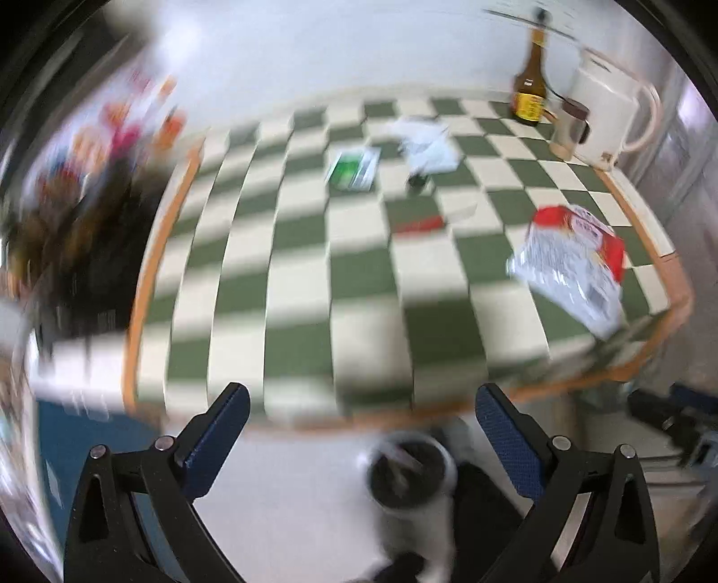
Between the spot at pixel (x=195, y=139) and the spot at pixel (x=491, y=215), the nearer to the camera turns out to be the spot at pixel (x=491, y=215).
The z-distance from the camera to the spot at pixel (x=320, y=158) is 16.7 in.
The z-distance from the camera to the spot at pixel (x=348, y=383) is 10.2 in.
Of the spot at pixel (x=156, y=268) and the spot at pixel (x=181, y=186), the one nearer the lens is the spot at pixel (x=156, y=268).
